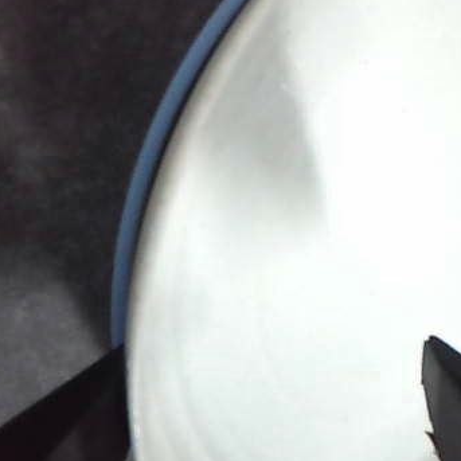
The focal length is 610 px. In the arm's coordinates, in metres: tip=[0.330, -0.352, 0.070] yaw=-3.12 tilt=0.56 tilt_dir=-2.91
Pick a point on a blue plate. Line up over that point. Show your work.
Blue plate: pixel (131, 208)
Where the gripper would land: (238, 319)
Error right in the image ~ -0.017 m
Error up in the image ~ 0.025 m
Image right, in the arm's axes = (cos(yaw), sin(yaw)) = (cos(-3.12), sin(-3.12)) = (-1.000, -0.022)
Image up, in the arm's axes = (-sin(yaw), cos(yaw)) = (0.022, -1.000)
Move = error right * image right + error up * image up = -0.017 * (-1.000, -0.022) + 0.025 * (0.022, -1.000) = (0.018, -0.025) m
Target = tip + move = (0.330, -0.352) + (0.018, -0.025) = (0.348, -0.377) m
Length of the move = sqrt(0.018**2 + (-0.025)**2) = 0.031 m
Already lined up (within 0.02 m)? 0.031 >= 0.02, so no
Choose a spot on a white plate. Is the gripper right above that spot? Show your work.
White plate: pixel (407, 196)
Where the gripper would land: (238, 319)
Error right in the image ~ 0.055 m
Error up in the image ~ 0.022 m
Image right, in the arm's axes = (cos(yaw), sin(yaw)) = (cos(-3.12), sin(-3.12)) = (-1.000, -0.022)
Image up, in the arm's axes = (-sin(yaw), cos(yaw)) = (0.022, -1.000)
Move = error right * image right + error up * image up = 0.055 * (-1.000, -0.022) + 0.022 * (0.022, -1.000) = (-0.055, -0.023) m
Target = tip + move = (0.330, -0.352) + (-0.055, -0.023) = (0.275, -0.375) m
Length of the move = sqrt((-0.055)**2 + (-0.023)**2) = 0.060 m
Lined up (within 0.02 m)? 0.060 >= 0.02, so no
